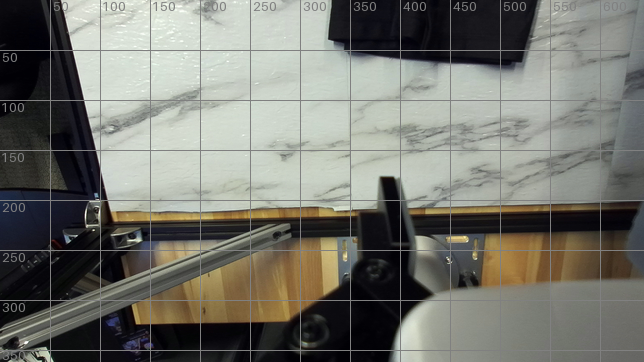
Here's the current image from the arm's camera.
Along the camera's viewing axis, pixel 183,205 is 55.1 cm out.
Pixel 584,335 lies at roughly 6.8 cm from the camera.
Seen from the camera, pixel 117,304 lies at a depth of 42.5 cm.
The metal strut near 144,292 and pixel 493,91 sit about 42.9 cm from each other.
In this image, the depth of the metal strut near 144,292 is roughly 44.1 cm.
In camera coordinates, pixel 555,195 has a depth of 51.6 cm.
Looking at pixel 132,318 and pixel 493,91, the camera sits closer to pixel 493,91.
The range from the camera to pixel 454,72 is 47.8 cm.
